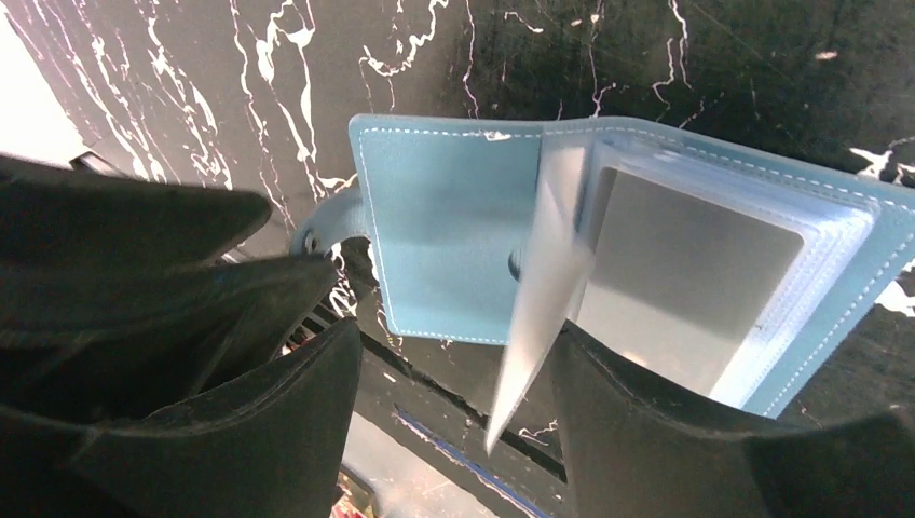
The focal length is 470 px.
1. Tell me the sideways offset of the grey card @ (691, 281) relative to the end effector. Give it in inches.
Roughly 2.8 inches right for the grey card @ (691, 281).
